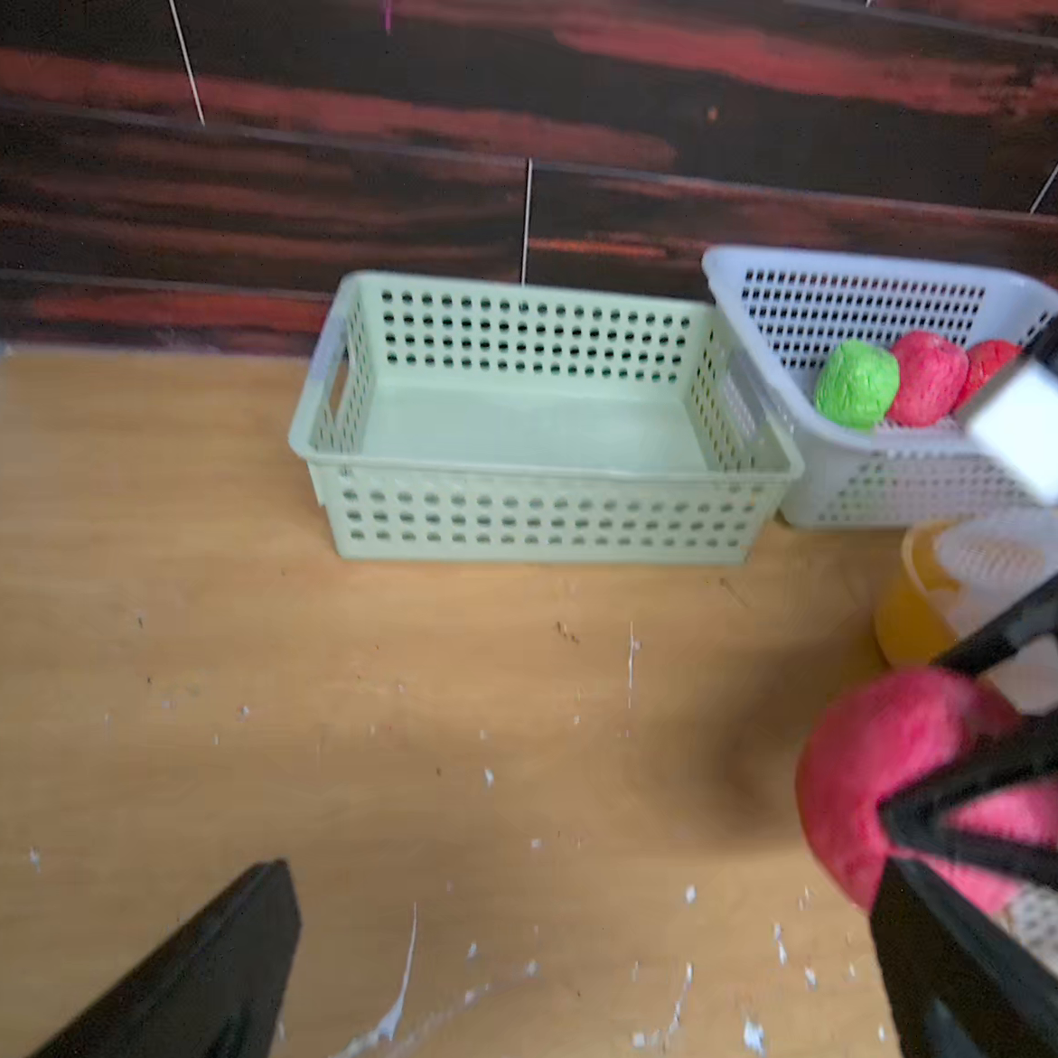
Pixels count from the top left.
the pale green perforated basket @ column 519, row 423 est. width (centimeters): 28.8
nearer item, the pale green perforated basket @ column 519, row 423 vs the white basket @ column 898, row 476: white basket
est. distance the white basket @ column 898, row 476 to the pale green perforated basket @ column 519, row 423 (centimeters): 27.1
